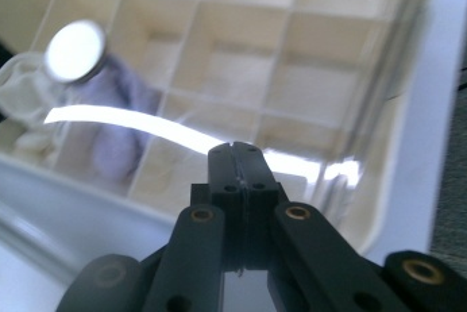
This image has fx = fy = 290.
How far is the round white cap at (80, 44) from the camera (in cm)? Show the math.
True size ≈ 3.7 cm
Edges: (50, 75), (99, 26)
Size in the image = √((99 − 50)² + (75 − 26)²) = 69 px
Distance from the camera = focal length × true size / size in the image = 290 × 3.7 / 69 = 15.6 cm
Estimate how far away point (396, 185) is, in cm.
17.7
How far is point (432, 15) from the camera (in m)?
0.195
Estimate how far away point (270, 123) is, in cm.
20.3
